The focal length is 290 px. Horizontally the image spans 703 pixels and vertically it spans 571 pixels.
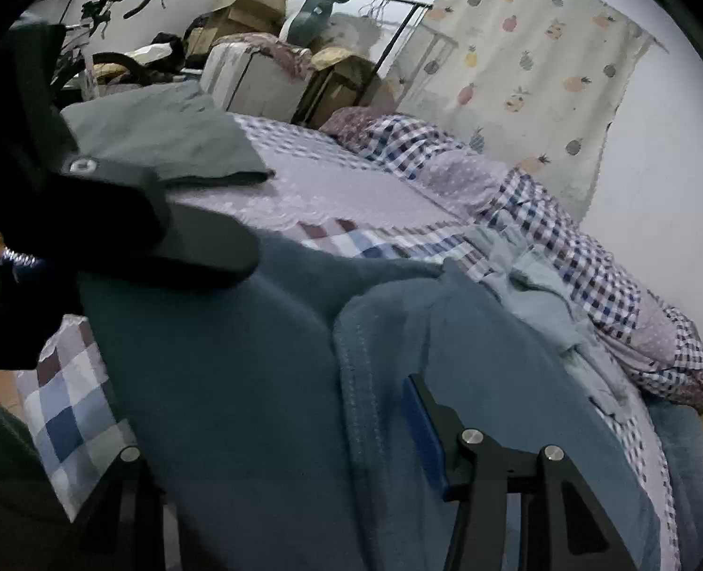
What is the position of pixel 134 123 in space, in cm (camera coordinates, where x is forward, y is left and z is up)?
(21.5, 23.7, 18.7)

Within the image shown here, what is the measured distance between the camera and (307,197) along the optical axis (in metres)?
0.29

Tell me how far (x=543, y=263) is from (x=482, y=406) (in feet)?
1.62

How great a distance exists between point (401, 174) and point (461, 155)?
22.4cm

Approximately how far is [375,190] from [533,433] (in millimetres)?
518

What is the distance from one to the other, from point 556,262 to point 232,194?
0.86m

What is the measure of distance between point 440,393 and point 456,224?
59.7 centimetres

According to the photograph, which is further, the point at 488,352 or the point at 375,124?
the point at 375,124

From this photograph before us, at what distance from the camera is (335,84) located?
1158 millimetres

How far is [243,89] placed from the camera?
0.89 meters

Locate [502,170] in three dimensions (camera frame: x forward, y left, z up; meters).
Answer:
(0.785, -0.480, 0.374)

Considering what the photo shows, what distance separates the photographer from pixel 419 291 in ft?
0.69

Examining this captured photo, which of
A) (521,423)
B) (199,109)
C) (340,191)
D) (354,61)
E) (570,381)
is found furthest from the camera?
(354,61)

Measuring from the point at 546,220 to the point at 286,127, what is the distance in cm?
80.8

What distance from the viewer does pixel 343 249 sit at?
0.851ft

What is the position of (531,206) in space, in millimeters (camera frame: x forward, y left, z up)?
(735, -545, 249)

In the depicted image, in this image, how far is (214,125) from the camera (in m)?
0.26

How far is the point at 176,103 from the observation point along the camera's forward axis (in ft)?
0.87

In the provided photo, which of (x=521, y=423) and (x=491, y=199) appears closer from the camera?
(x=521, y=423)

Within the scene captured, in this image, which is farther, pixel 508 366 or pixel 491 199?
pixel 491 199

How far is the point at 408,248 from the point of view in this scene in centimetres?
36.9

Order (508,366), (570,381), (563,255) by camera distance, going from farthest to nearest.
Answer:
(563,255) → (570,381) → (508,366)

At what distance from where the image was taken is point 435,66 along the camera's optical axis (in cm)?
116.9
